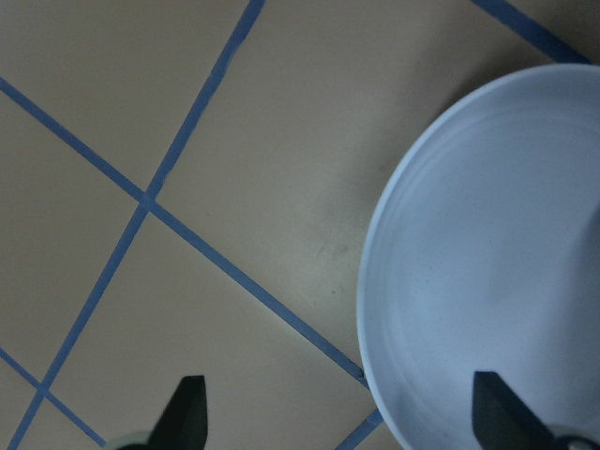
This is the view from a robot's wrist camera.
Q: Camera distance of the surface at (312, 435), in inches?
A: About 13.4 in.
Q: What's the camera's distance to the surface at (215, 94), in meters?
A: About 0.297 m.
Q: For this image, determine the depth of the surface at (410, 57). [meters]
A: About 0.257 m.
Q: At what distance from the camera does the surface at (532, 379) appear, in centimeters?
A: About 24.8 cm.
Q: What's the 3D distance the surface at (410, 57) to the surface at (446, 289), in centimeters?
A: About 13.7 cm.
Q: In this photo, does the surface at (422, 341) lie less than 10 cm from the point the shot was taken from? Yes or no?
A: No.
